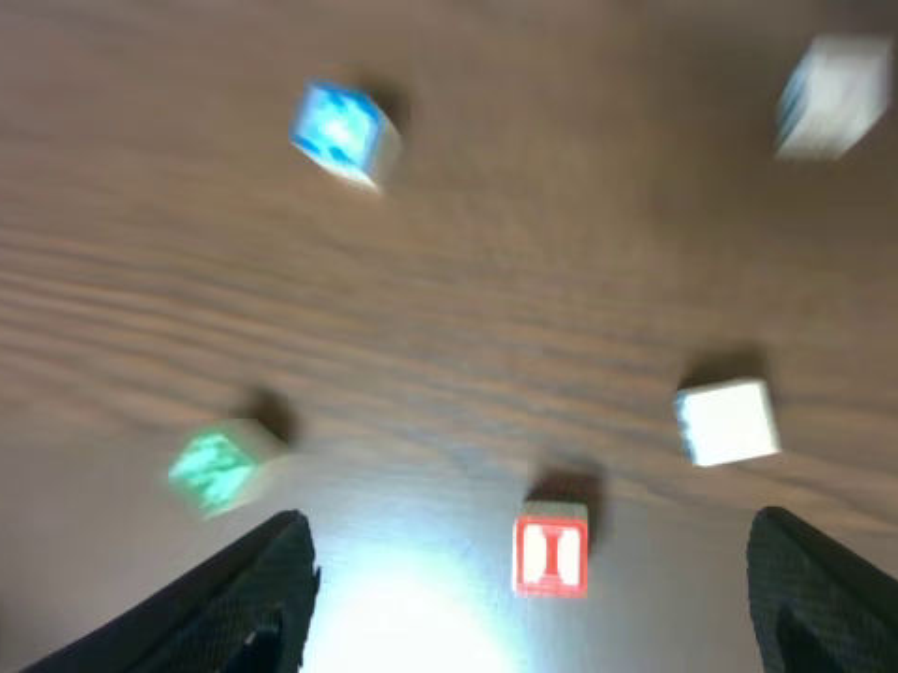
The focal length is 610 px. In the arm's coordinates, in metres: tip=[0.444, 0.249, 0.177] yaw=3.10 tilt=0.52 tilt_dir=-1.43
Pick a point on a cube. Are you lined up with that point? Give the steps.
Cube: at (343, 131)
Where the gripper would land: (565, 445)
Offset right in the picture ≈ -0.096 m
Offset up in the picture ≈ 0.137 m
Picture right, in the arm's axes = (cos(yaw), sin(yaw)) = (cos(3.10), sin(3.10)) = (-0.999, 0.042)
Picture up, in the arm's axes = (-sin(yaw), cos(yaw)) = (-0.042, -0.999)
Move = offset right · picture right + offset up · picture up = -0.096 · (-0.999, 0.042) + 0.137 · (-0.042, -0.999) = (0.090, -0.141) m
Goal = tip + move = (0.444, 0.249) + (0.090, -0.141) = (0.534, 0.108) m
Length of the move = √(0.090² + (-0.141)²) = 0.167 m
Lined up (within 0.02 m)? 0.167 ≥ 0.02, so no
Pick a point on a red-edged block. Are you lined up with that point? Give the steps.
Red-edged block: at (550, 524)
Where the gripper would land: (565, 445)
Offset right in the picture ≈ -0.005 m
Offset up in the picture ≈ -0.030 m
Picture right, in the arm's axes = (cos(yaw), sin(yaw)) = (cos(3.10), sin(3.10)) = (-0.999, 0.042)
Picture up, in the arm's axes = (-sin(yaw), cos(yaw)) = (-0.042, -0.999)
Move = offset right · picture right + offset up · picture up = -0.005 · (-0.999, 0.042) + (-0.030) · (-0.042, -0.999) = (0.006, 0.030) m
Goal = tip + move = (0.444, 0.249) + (0.006, 0.030) = (0.450, 0.279) m
Length of the move = √(0.006² + 0.030²) = 0.031 m
Lined up (within 0.02 m)? 0.031 ≥ 0.02, so no
